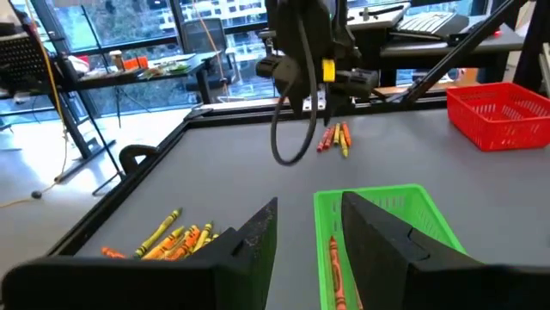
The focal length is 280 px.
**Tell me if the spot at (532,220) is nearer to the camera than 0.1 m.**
No

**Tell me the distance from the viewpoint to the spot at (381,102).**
Approximately 0.596 m

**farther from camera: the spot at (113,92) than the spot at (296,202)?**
Yes

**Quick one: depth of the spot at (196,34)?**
Approximately 3.138 m

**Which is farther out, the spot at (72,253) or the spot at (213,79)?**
The spot at (213,79)

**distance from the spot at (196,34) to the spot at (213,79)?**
Approximately 1.034 m

